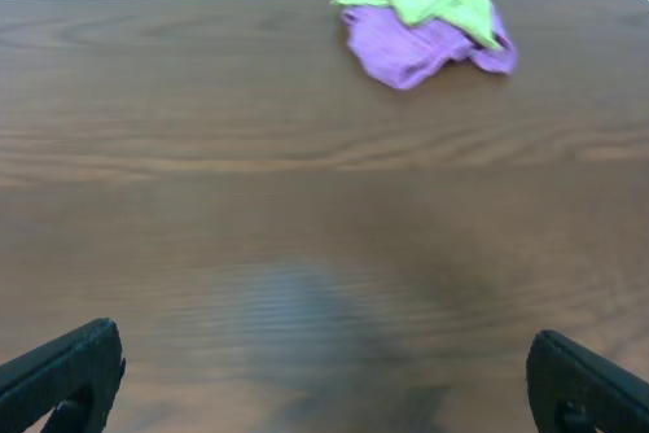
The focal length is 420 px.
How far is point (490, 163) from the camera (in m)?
0.373
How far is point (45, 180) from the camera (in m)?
0.341
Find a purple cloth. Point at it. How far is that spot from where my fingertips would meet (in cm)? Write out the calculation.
Where the fingertips would meet: at (321, 359), depth ≈ 9.5 cm
Purple cloth: at (402, 52), depth ≈ 43.6 cm
Forward = object depth − fingertip depth = 43.6 − 9.5 = 34.1 cm
Right of the fingertips ≈ 8.3 cm
Down from the fingertips ≈ -19.4 cm
Distance = √(forward² + right² + down²) = √(34.1² + 8.3² + (-19.4)²) = 40.1 cm
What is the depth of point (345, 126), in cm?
39.9
